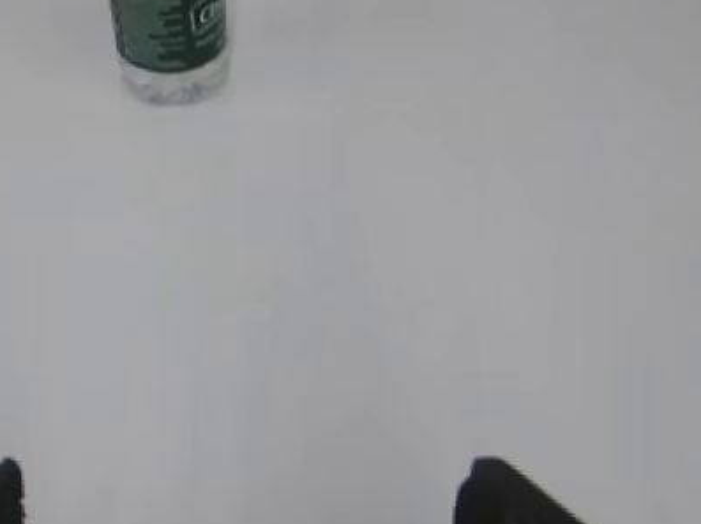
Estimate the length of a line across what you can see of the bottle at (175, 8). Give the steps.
Physical span ≈ 5.7 cm
Edges: (110, 11), (227, 6)
Span in the image = √((227 − 110)² + (11 − 6)²) = 117 px
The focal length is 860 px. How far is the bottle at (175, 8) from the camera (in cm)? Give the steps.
Distance = focal length × physical span ÷ span in the image = 860 × 5.7 ÷ 117 = 41.9 cm
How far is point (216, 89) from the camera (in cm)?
47.8
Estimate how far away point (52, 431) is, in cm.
37.3
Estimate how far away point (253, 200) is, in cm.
44.5
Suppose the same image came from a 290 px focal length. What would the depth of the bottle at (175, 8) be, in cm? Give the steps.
Distance = focal length × physical span ÷ span in the image = 290 × 5.7 ÷ 117 = 14.1 cm
